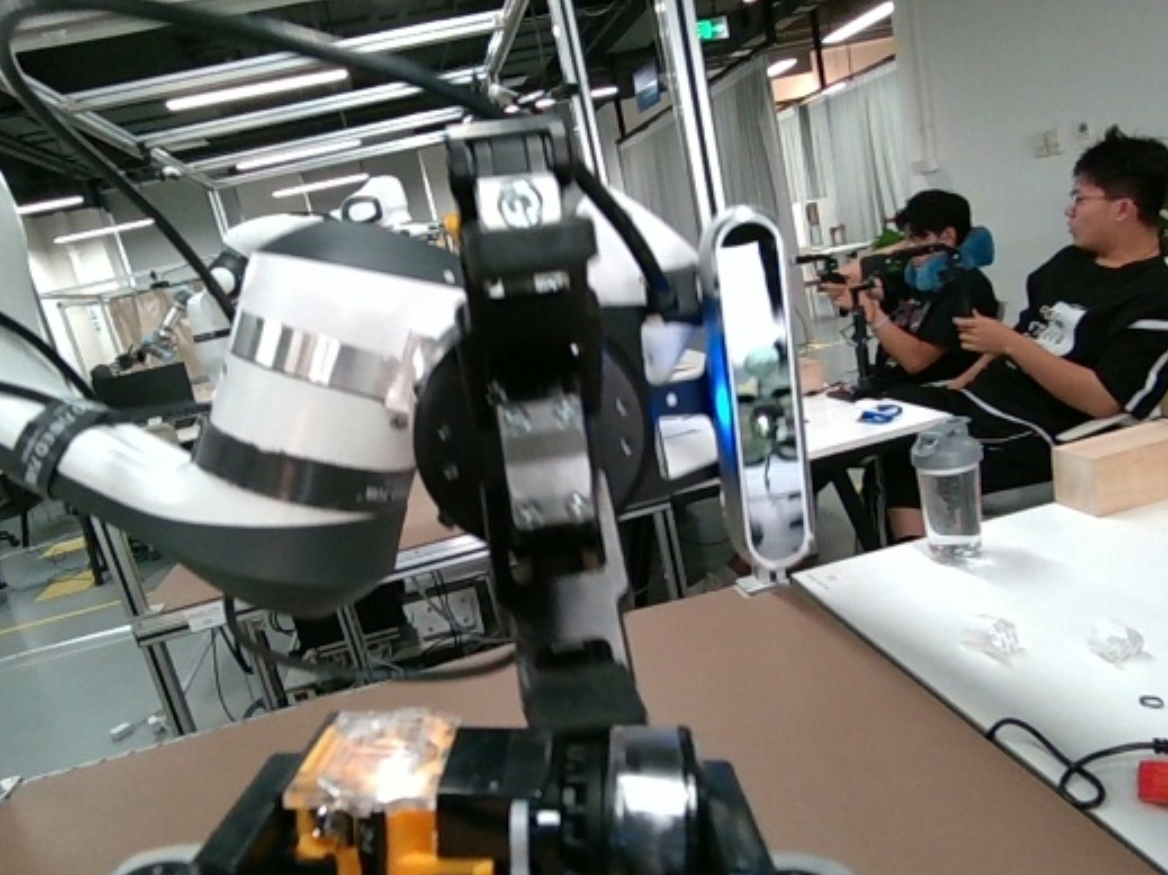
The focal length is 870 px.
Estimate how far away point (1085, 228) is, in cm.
228.1
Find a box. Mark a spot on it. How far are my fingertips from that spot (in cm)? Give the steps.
Where the fingertips would meet: at (509, 800), depth ≈ 16.4 cm
Box: at (1148, 462), depth ≈ 130.1 cm
Ahead = object depth - fingertip depth = 130.1 - 16.4 = 113.7 cm
Right of the fingertips ≈ 88.8 cm
Down from the fingertips ≈ -9.1 cm
Total distance = sqrt(ahead^2 + right^2 + down^2) = sqrt(113.7^2 + 88.8^2 + (-9.1)^2) = 144.6 cm
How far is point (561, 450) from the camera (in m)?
0.280
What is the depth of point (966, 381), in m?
2.469
